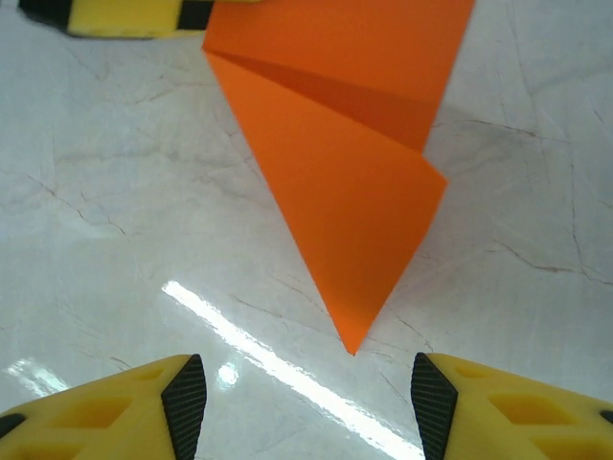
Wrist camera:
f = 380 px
- Depth-wise, which is further back, the spot at (562, 215) or the spot at (108, 85)?
- the spot at (108, 85)
- i need the depth for the spot at (357, 76)
- 6.3 in
- Do you think the spot at (227, 151) or the spot at (254, 52) is closer to the camera?
- the spot at (254, 52)
- How far away does the spot at (448, 276) sit from the point where this was shot?
- 6.1 in
- Estimate depth: the spot at (423, 126).
- 6.2 in
- What's the 3D distance the spot at (562, 215) to the spot at (108, 85)?
- 8.8 in
